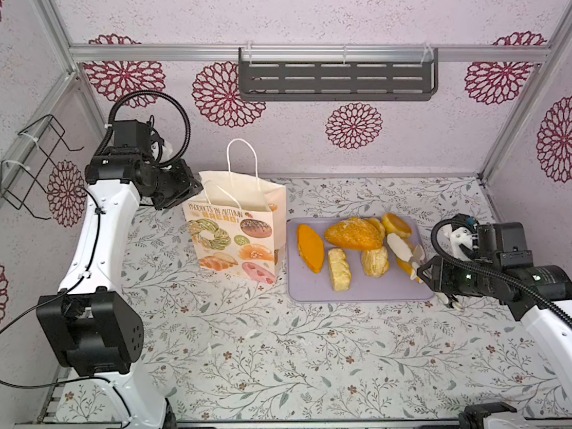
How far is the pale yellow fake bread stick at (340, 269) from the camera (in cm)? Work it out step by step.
Edge pixels: (338, 247), (343, 291)
Physical size ≈ 11.2 cm
Size in the image = sqrt((343 - 338)^2 + (291 - 247)^2) = 44 px
Focal length ≈ 380 px
Distance from the camera = focal length * physical size / size in the image = 380 * 11.2 / 44 = 96.7 cm
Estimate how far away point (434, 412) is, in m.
0.802
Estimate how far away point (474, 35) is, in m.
0.938
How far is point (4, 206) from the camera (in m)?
0.709
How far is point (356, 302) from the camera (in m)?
0.962
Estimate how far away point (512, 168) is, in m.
1.165
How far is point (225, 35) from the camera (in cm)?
92.8
